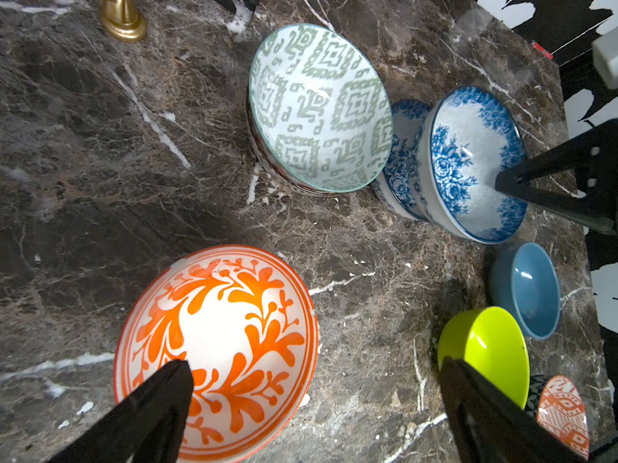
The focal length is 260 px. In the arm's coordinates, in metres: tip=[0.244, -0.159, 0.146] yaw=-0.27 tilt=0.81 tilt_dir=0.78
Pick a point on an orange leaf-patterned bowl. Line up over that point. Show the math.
Orange leaf-patterned bowl: at (215, 348)
Where the gripper would land: (243, 325)
Error right in the picture ~ -0.019 m
Error up in the picture ~ -0.014 m
Picture right, in the arm's axes = (cos(yaw), sin(yaw)) = (cos(-0.27), sin(-0.27)) = (0.964, -0.267)
Picture up, in the arm's axes = (-sin(yaw), cos(yaw)) = (0.267, 0.964)
Move = error right * picture right + error up * picture up = -0.019 * (0.964, -0.267) + (-0.014) * (0.267, 0.964) = (-0.022, -0.008) m
Target = tip + move = (0.244, -0.159) + (-0.022, -0.008) = (0.222, -0.167) m
Length of the move = sqrt((-0.022)**2 + (-0.008)**2) = 0.023 m
Lined up before the move (within 0.02 m)? 0.023 >= 0.02, so no
